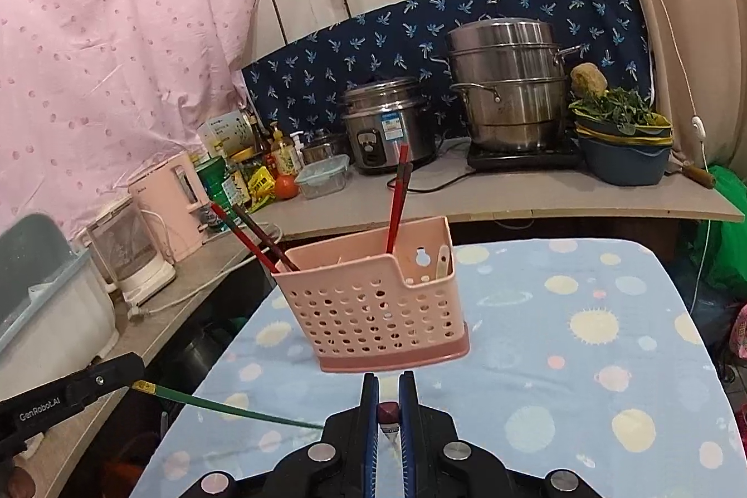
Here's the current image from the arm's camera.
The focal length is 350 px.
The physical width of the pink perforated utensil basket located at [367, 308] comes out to eighteen centimetres.
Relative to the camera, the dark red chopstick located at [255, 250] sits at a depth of thirty-three centimetres.
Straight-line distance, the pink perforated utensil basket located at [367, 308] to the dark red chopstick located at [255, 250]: thirteen centimetres.
